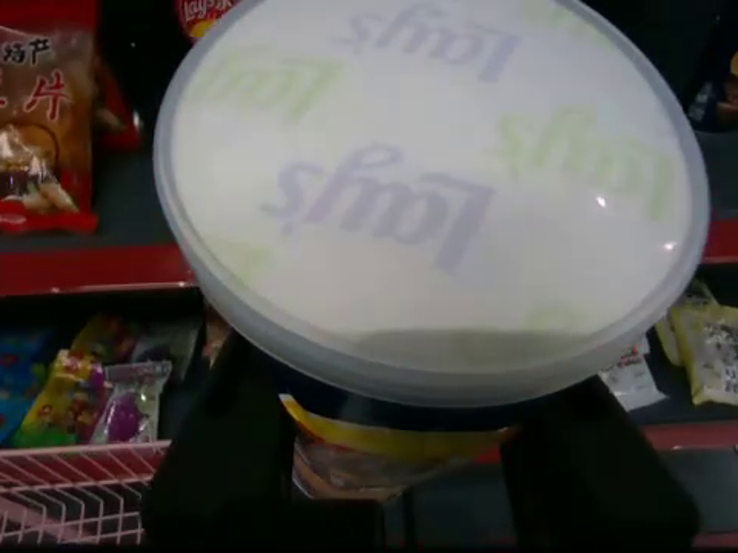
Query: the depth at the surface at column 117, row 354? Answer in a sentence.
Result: The surface at column 117, row 354 is at a depth of 828mm.
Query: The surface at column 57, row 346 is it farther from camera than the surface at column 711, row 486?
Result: No
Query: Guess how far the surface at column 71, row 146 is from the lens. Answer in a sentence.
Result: The camera is separated from the surface at column 71, row 146 by 466mm.
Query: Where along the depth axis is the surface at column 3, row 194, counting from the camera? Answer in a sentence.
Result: From the lens, the surface at column 3, row 194 is about 439mm away.
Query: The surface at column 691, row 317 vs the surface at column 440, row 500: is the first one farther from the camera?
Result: No
